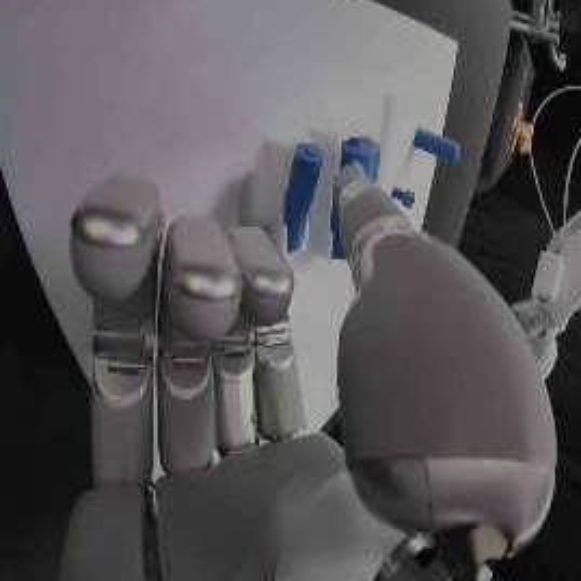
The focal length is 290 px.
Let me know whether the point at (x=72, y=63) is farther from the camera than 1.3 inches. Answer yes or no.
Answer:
yes
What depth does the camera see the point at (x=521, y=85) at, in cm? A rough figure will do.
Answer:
97 centimeters
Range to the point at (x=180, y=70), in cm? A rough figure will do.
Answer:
9 centimeters
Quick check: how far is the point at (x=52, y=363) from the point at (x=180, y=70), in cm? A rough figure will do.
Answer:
11 centimeters
